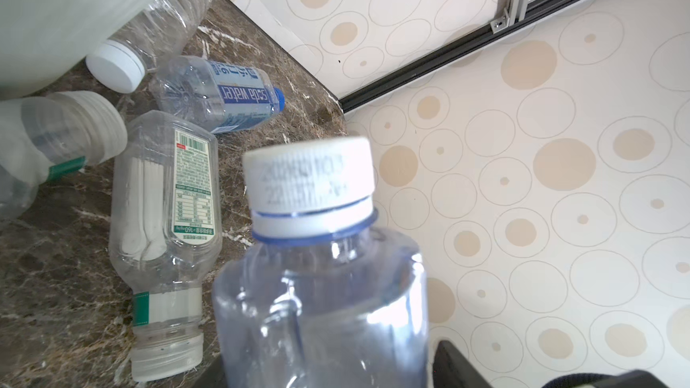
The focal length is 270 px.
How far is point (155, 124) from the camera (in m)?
0.184
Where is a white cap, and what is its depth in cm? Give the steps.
Pixel: (114, 63)
Edge pixels: (101, 82), (132, 51)
Size in the image = sqrt((132 - 101)^2 + (82 - 51)^2) = 44 px
Real size ≈ 3.3 cm
Depth = focal length * real size / size in the image = 270 * 3.3 / 44 = 20.2 cm
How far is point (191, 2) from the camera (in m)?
0.253
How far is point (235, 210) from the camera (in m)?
0.298
